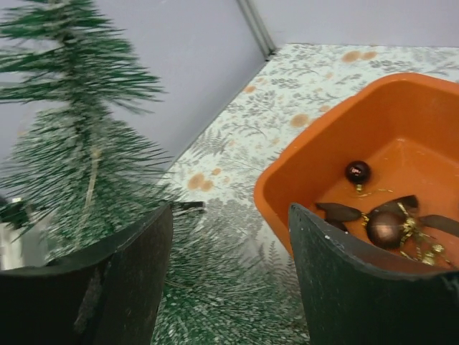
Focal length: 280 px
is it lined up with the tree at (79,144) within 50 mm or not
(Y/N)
N.
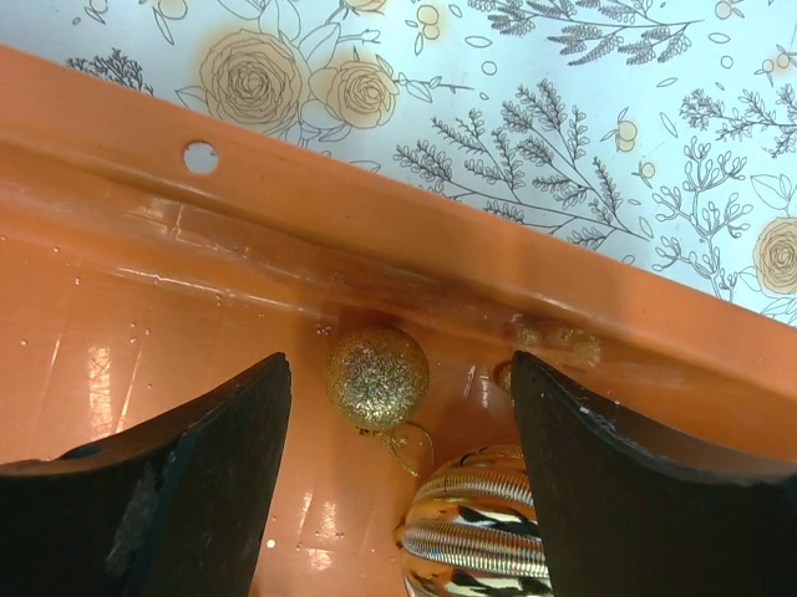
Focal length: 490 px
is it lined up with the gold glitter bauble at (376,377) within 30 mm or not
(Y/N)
Y.
